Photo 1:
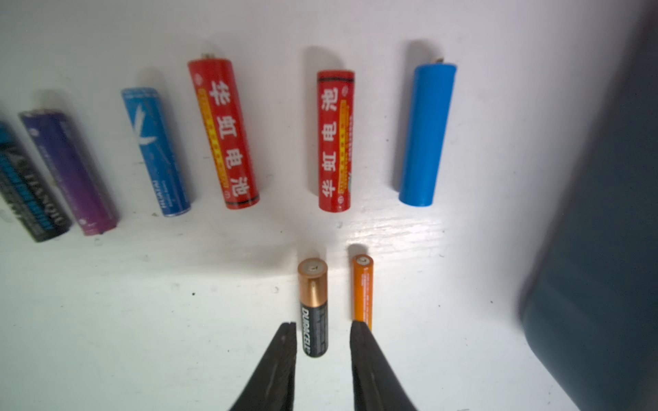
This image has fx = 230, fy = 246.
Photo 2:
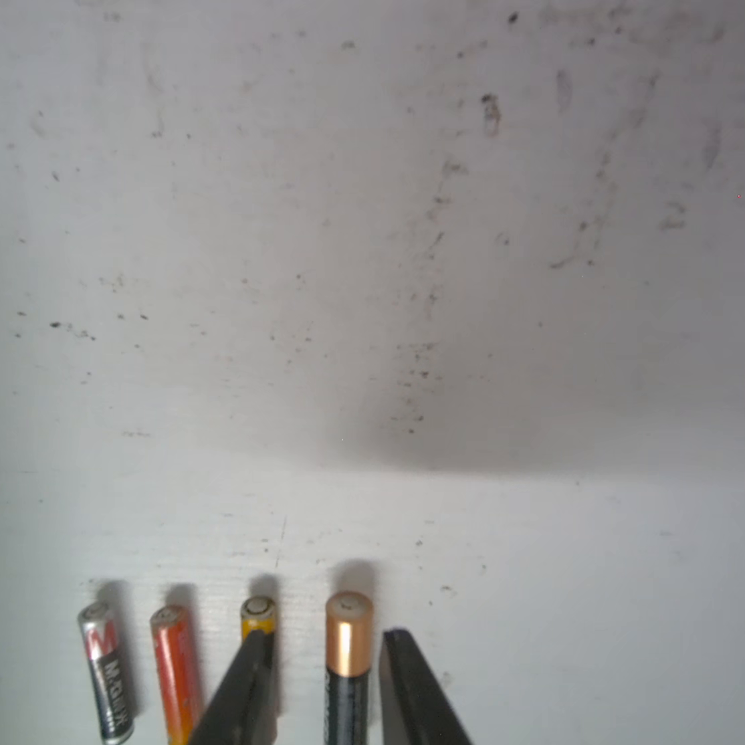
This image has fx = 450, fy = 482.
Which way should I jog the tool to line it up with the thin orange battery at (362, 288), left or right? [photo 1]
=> Right
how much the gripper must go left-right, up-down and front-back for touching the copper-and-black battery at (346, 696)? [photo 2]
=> Right by 0.008 m, down by 0.041 m and forward by 0.018 m
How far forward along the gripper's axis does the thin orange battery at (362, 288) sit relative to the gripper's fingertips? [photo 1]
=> 0.018 m
